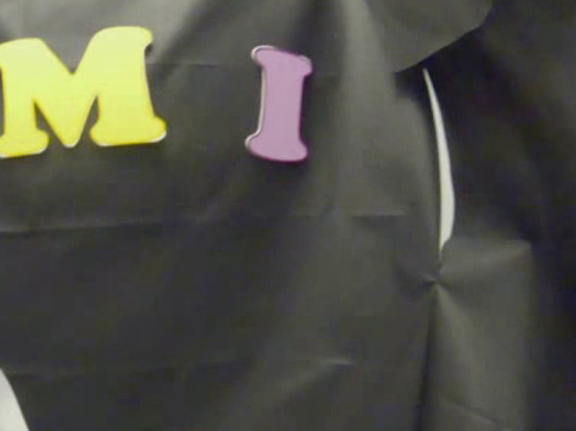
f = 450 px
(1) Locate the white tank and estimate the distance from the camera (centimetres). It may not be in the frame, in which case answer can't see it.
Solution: can't see it
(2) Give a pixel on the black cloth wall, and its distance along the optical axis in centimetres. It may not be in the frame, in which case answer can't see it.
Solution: (88,269), 94.4 centimeters
